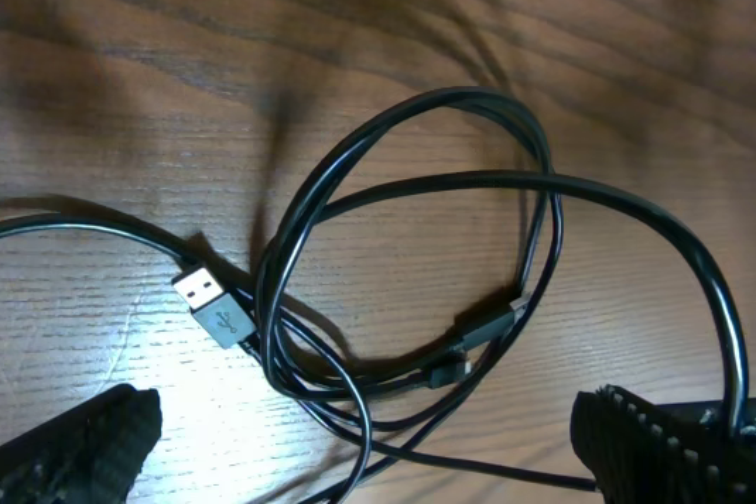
Centering the tool tip on the black USB plug at <216, 311> calls for a sideways translation of 5 centimetres left.
Looking through the camera, the black USB plug at <216, 311> is about 16 centimetres away.
